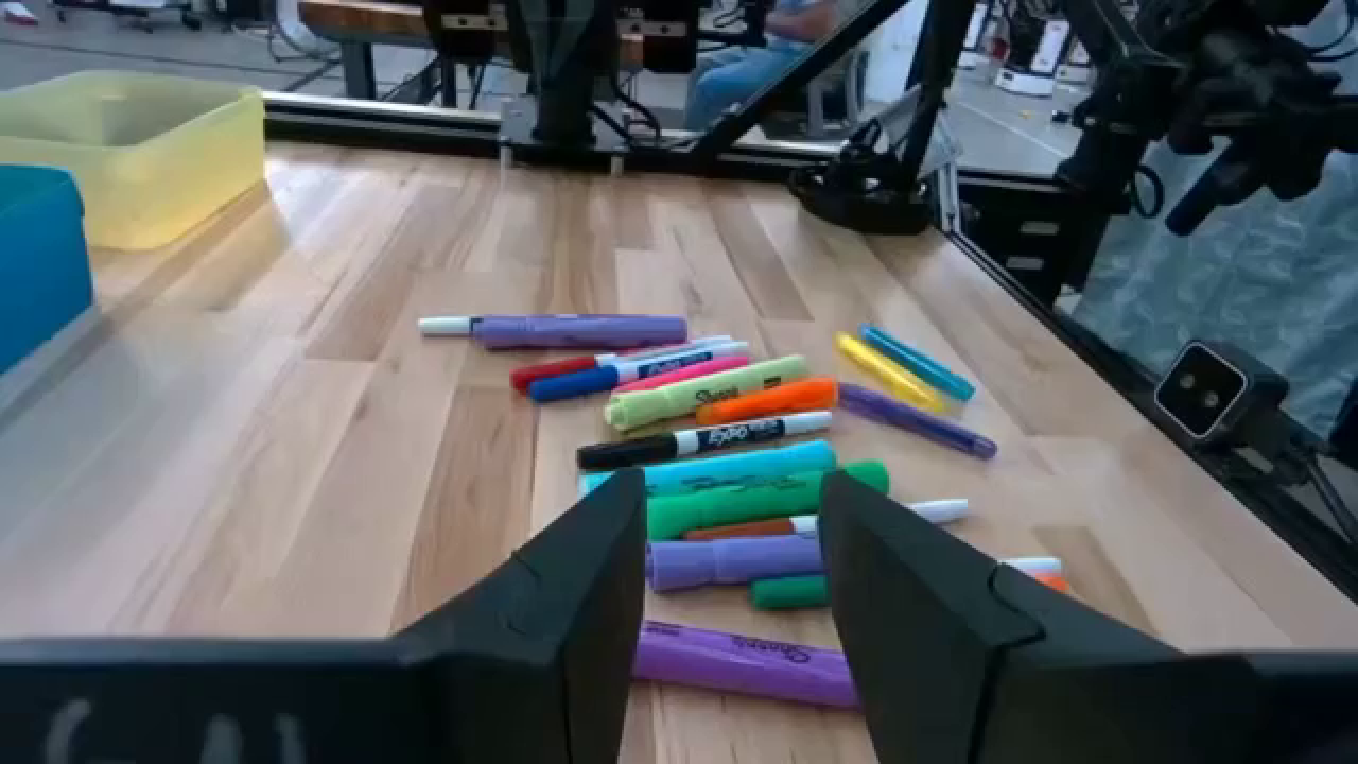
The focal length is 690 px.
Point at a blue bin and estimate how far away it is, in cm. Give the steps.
Location: (45, 257)
Edges: (46, 168), (46, 340)
Span in the image = 340 - 168 = 172 px
True span ~ 9.3 cm
Distance from the camera = focal length * true span / span in the image = 690 * 9.3 / 172 = 37.3 cm
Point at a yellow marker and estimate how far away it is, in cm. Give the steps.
Location: (907, 385)
Edges: (836, 339), (943, 411)
Span in the image = sqrt((943 - 836)**2 + (411 - 339)**2) = 129 px
True span ~ 8.2 cm
Distance from the camera = focal length * true span / span in the image = 690 * 8.2 / 129 = 43.9 cm
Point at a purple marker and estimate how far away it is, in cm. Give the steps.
Location: (686, 656)
Edges: (744, 692), (752, 637)
Span in the image = sqrt((752 - 744)**2 + (692 - 637)**2) = 56 px
True span ~ 1.8 cm
Distance from the camera = focal length * true span / span in the image = 690 * 1.8 / 56 = 22.2 cm
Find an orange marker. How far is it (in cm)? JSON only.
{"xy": [813, 393], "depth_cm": 38.2}
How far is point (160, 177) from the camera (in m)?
0.435
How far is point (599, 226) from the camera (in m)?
0.579
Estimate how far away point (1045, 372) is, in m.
0.454
